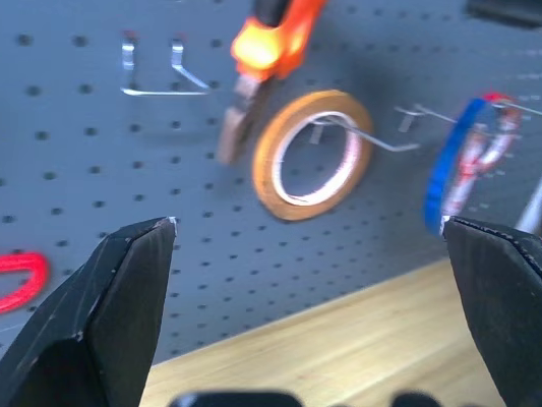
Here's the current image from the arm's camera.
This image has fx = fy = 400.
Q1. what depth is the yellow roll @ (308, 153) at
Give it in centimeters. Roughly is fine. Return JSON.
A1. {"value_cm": 31}

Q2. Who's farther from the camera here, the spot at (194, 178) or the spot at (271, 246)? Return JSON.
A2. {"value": "spot at (271, 246)"}

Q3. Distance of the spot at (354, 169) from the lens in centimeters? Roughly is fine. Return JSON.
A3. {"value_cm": 33}

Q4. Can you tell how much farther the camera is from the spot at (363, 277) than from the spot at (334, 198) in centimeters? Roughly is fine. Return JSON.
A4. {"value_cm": 11}

